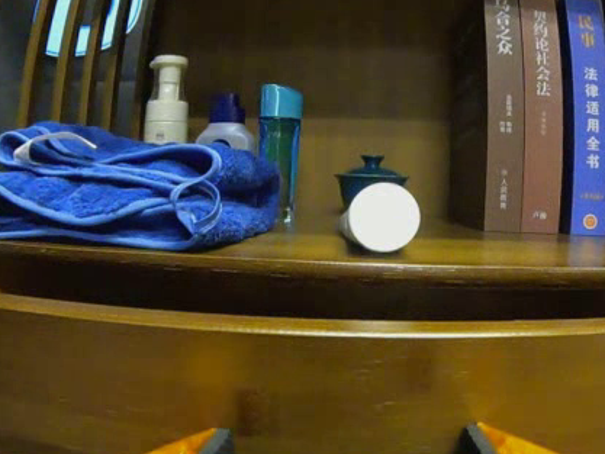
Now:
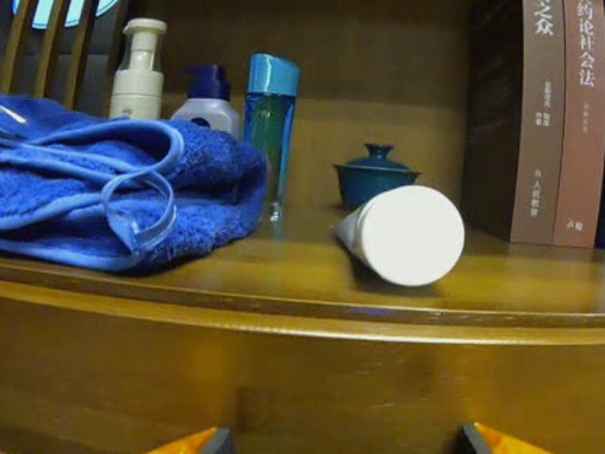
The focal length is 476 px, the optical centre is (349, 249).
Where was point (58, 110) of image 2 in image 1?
[107, 136]
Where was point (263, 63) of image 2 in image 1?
[272, 91]
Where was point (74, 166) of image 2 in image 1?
[142, 178]
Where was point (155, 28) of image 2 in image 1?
[179, 63]
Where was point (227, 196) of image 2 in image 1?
[250, 200]
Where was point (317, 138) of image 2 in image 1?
[320, 152]
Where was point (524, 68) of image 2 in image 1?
[488, 85]
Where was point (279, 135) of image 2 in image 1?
[288, 152]
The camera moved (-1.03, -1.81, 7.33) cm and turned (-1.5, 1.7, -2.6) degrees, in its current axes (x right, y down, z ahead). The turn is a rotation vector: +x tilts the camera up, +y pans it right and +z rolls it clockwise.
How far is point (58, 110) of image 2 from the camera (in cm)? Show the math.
In image 1: (107, 136)
Lens distortion: too large to triangulate
Depth ≈ 24.7 cm
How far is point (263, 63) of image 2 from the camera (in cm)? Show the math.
In image 1: (272, 91)
Lens distortion: too large to triangulate
Depth ≈ 32.2 cm
